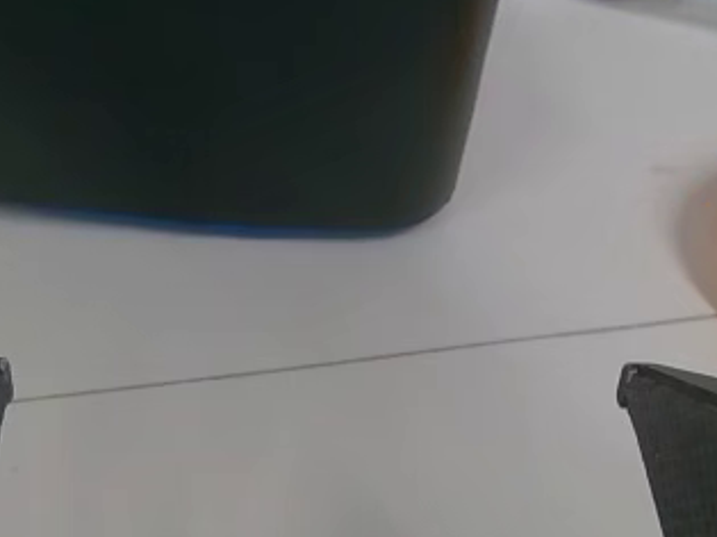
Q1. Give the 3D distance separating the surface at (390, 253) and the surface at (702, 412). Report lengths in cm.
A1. Approximately 21.5 centimetres.

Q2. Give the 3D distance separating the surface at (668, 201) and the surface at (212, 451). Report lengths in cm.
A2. Approximately 21.8 centimetres.

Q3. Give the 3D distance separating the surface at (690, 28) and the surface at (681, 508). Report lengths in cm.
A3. Approximately 50.3 centimetres.

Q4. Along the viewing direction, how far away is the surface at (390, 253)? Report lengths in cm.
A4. I'd say 30.5 centimetres.

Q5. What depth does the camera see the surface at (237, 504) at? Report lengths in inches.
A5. 8.0 inches from the camera.

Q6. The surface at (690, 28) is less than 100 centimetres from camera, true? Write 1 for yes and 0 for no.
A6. 1

